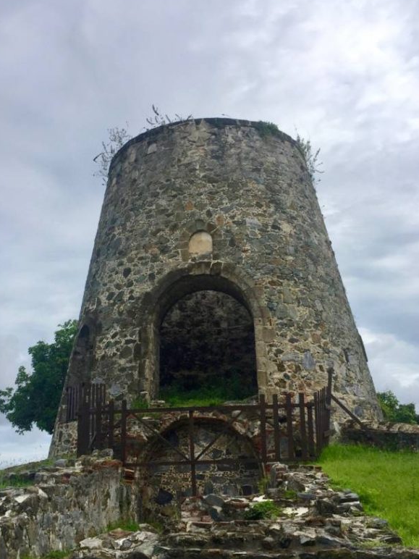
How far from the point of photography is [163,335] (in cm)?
1868

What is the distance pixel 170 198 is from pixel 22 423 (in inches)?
456

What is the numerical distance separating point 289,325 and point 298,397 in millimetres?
1516

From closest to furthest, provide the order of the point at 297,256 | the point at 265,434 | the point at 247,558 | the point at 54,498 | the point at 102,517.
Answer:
the point at 247,558 < the point at 54,498 < the point at 102,517 < the point at 265,434 < the point at 297,256

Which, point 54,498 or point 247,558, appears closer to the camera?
point 247,558

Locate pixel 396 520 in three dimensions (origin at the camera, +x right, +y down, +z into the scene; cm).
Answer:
(204, 264, 671)

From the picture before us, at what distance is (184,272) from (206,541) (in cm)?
819

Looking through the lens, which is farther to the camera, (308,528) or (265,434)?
(265,434)

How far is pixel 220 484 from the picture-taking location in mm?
12111

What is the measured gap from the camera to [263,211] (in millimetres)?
13961

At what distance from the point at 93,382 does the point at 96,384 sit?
0.39 m

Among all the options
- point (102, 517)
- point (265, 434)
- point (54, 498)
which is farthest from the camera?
point (265, 434)

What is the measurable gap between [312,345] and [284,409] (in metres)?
1.78

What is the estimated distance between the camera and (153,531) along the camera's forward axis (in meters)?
7.47

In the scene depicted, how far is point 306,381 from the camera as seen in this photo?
12.3 metres

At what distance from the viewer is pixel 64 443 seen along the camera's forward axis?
42.1 feet

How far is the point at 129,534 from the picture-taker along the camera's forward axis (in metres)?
6.27

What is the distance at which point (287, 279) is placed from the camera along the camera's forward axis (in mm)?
13264

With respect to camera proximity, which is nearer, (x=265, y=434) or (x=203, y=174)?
(x=265, y=434)

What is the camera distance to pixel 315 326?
13.1 m

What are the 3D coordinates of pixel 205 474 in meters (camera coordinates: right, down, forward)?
(-0.09, 3.87, 12.20)

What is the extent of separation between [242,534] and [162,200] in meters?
9.77

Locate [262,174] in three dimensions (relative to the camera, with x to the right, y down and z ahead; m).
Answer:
(1.21, -2.41, 14.48)
